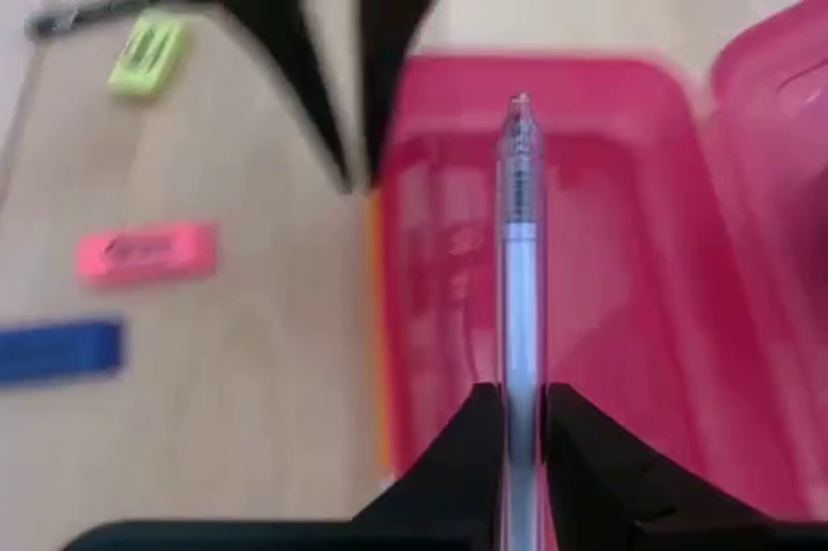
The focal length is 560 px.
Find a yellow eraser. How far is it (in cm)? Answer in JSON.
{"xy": [159, 33], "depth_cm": 26.1}
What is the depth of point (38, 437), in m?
0.194
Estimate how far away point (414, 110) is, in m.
0.247
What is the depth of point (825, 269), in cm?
23.7
